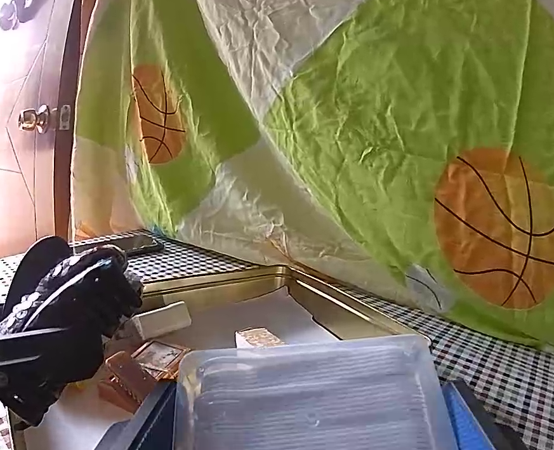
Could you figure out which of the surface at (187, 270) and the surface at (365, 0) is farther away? The surface at (187, 270) is further.
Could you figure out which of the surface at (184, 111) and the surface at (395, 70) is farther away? The surface at (184, 111) is further.
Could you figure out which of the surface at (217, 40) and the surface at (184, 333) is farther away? The surface at (217, 40) is further.
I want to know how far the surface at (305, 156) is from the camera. 47.1 centimetres or so.
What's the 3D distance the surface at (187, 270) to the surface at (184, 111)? It comes to 24.0 centimetres.
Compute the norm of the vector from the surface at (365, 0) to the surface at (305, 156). My estimate is 20.7 centimetres.
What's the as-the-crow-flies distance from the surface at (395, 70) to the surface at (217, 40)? About 27.3 centimetres apart.
